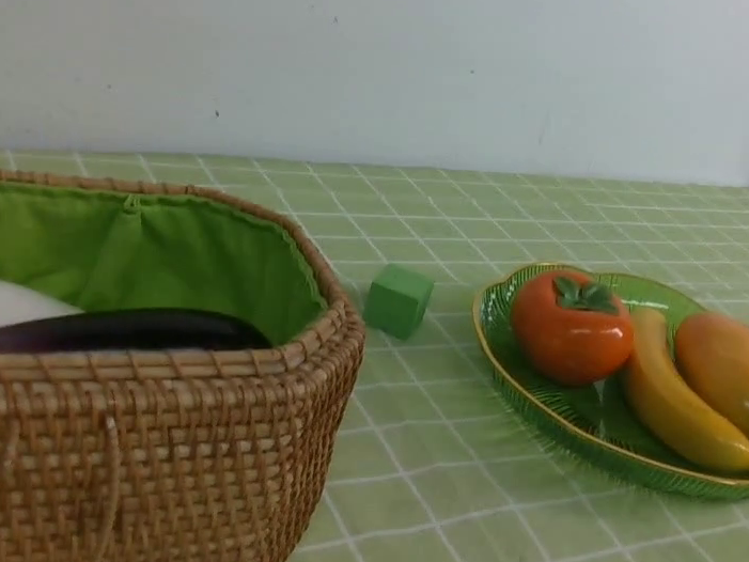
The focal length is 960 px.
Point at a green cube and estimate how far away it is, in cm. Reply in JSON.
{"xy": [403, 287], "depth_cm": 59.9}
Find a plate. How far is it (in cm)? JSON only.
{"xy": [607, 421], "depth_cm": 58.1}
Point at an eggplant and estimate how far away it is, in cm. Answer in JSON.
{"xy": [131, 328], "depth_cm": 38.5}
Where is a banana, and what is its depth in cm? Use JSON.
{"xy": [697, 432], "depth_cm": 55.2}
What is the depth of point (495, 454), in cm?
52.1
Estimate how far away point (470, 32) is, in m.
0.85
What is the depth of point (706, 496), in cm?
53.5
